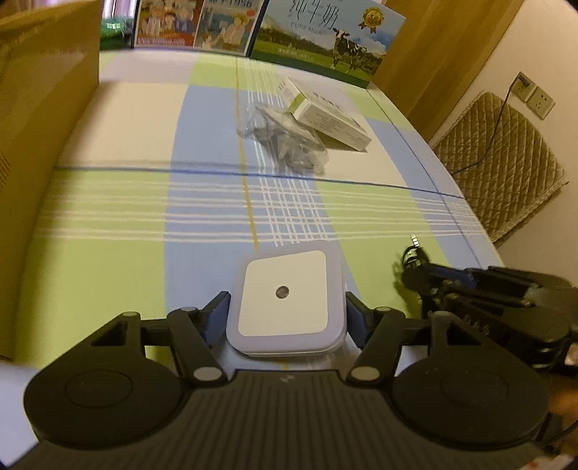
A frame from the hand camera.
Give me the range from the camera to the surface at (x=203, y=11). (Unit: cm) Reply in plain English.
The distance from the camera to the surface at (x=203, y=11) comes out to 32.5 cm.

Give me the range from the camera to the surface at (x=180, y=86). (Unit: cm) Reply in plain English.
The distance from the camera to the surface at (x=180, y=86) comes out to 30.4 cm.

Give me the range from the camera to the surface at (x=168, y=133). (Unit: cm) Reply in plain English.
The distance from the camera to the surface at (x=168, y=133) comes out to 24.5 cm.

